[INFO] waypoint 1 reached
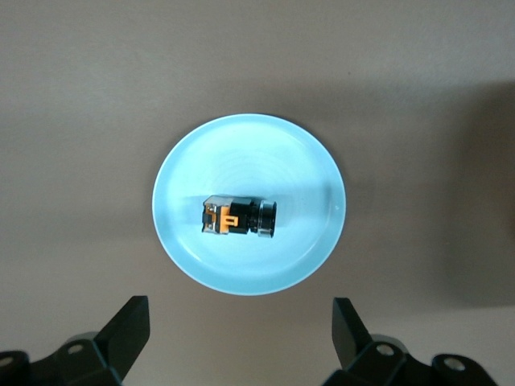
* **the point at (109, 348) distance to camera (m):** 0.11
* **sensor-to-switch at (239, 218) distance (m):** 0.28
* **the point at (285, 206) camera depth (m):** 0.32
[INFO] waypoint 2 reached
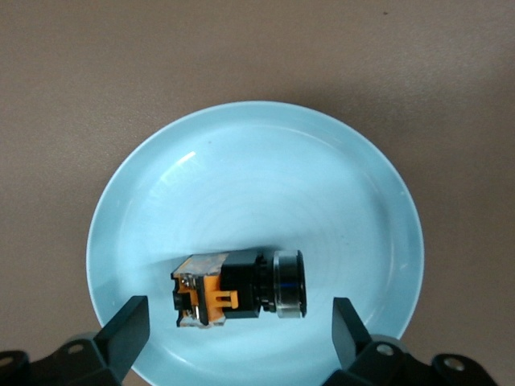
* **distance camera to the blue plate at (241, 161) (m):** 0.17
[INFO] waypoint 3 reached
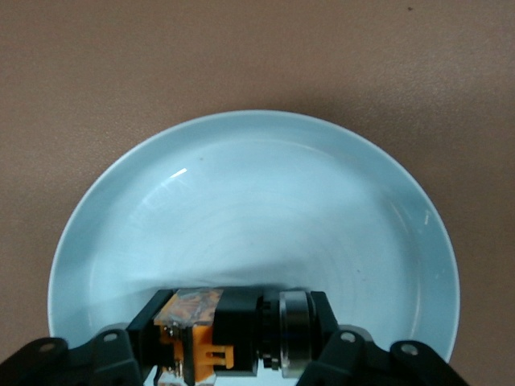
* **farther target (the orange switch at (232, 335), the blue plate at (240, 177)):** blue plate
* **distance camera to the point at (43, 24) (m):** 0.14
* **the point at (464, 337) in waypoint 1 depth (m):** 0.39
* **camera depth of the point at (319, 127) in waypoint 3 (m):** 0.13
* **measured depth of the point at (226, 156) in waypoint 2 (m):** 0.17
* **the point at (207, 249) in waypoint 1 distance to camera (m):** 0.33
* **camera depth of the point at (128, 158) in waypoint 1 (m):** 0.30
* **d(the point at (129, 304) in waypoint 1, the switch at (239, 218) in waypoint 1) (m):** 0.15
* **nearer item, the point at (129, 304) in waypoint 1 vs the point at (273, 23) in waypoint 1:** point at (129, 304) in waypoint 1
